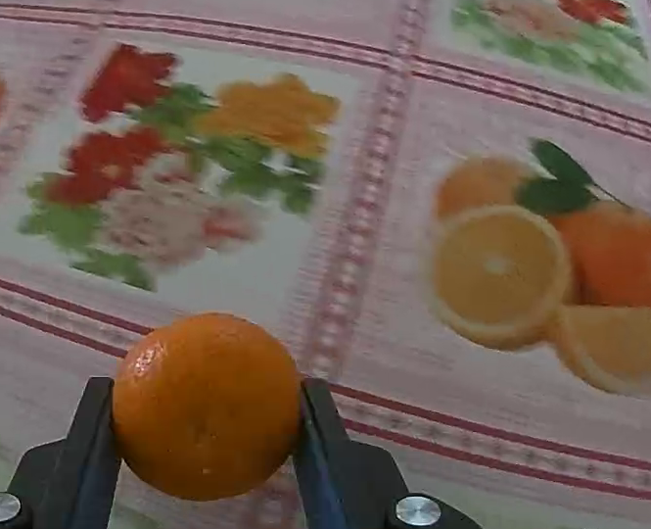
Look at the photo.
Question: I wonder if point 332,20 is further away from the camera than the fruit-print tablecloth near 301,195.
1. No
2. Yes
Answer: 2

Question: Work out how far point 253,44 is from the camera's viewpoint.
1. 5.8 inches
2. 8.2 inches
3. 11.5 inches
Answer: 2

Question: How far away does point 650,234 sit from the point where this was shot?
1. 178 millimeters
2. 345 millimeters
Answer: 1

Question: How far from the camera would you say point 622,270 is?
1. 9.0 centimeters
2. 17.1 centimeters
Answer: 2

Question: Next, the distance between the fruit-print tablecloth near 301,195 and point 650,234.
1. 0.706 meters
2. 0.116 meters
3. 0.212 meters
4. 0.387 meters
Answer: 2

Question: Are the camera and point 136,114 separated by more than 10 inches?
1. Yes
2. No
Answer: 2

